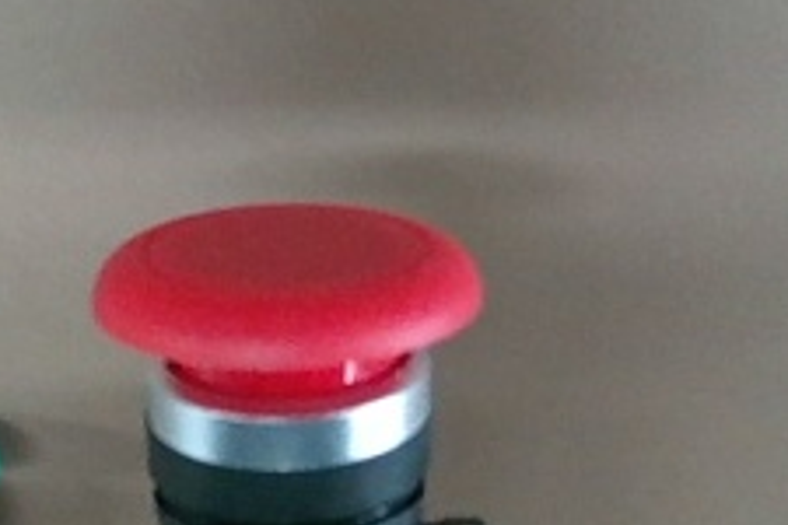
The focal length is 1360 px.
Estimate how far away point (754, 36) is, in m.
0.228
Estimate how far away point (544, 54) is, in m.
0.230
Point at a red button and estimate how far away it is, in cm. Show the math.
Position in the image: (274, 302)
Edge pixels: (96, 308), (478, 308)
Apparent span = 478 - 96 = 382 px
True span ≈ 3.9 cm
Distance from the camera = focal length × true span / apparent span = 1360 × 3.9 / 382 = 13.9 cm
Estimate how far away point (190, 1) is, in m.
0.231
